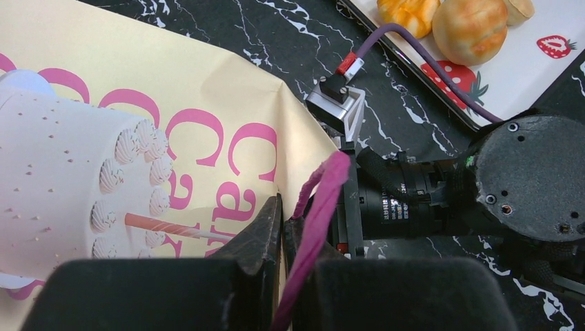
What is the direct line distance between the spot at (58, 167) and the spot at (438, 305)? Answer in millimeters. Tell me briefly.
Roughly 133 mm in a straight line.
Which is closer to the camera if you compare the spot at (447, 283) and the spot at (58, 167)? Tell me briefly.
Looks like the spot at (447, 283).
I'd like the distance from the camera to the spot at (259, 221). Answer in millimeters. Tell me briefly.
The depth is 109 mm.
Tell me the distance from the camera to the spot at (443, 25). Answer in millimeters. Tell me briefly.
316 mm, roughly.
